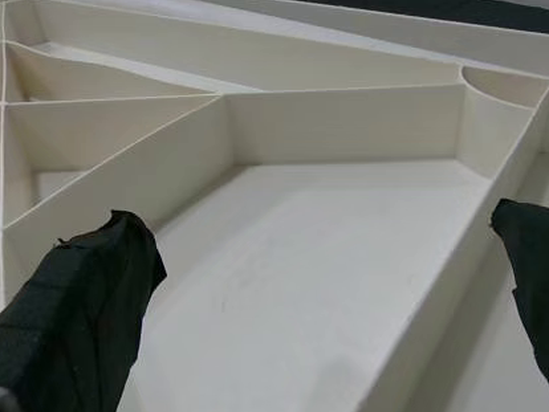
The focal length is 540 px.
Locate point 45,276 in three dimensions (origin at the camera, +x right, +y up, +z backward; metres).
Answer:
(-0.031, -0.009, -0.073)

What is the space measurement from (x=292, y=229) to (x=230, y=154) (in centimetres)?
5.3

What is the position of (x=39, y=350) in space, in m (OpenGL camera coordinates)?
(-0.026, -0.016, -0.062)

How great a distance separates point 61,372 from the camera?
0.066m

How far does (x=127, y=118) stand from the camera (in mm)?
237

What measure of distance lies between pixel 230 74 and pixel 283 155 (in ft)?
0.295

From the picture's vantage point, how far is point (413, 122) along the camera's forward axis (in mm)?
232

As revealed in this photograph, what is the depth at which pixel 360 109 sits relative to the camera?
9.19 inches

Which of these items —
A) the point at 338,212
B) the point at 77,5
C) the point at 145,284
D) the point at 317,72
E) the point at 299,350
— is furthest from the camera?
the point at 77,5

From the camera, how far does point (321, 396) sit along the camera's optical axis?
15.0 centimetres

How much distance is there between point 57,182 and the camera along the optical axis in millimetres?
247

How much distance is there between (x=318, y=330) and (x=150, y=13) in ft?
0.840

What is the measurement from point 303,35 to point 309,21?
2.0 cm

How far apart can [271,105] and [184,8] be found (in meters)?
0.137

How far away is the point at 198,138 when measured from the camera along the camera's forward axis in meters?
0.226

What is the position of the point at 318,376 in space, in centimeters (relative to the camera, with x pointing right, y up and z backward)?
(1.3, -4.9, -15.5)

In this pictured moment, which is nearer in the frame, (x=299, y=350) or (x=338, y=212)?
(x=299, y=350)

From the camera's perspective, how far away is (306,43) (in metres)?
0.275

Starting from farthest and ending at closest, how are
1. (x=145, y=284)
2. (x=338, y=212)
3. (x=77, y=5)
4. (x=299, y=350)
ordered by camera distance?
(x=77, y=5), (x=338, y=212), (x=299, y=350), (x=145, y=284)

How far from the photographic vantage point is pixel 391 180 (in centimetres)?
23.4

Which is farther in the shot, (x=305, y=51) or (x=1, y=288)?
(x=305, y=51)

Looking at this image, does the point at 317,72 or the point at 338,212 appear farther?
the point at 317,72

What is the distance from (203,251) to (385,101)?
0.101 metres
